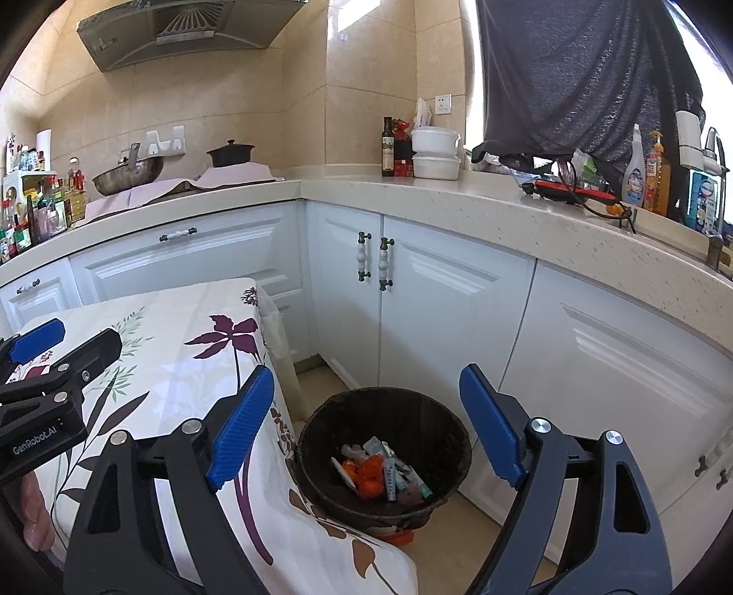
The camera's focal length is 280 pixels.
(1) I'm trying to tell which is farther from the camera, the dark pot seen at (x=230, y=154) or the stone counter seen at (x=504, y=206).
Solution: dark pot
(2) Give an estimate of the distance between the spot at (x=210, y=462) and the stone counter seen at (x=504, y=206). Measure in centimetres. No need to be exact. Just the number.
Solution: 38
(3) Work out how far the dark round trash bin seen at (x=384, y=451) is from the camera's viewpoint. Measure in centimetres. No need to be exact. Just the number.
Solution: 49
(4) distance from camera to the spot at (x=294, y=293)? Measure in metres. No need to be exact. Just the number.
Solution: 0.99
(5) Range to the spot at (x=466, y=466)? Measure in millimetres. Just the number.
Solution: 344
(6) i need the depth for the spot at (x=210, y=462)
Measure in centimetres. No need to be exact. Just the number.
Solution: 6
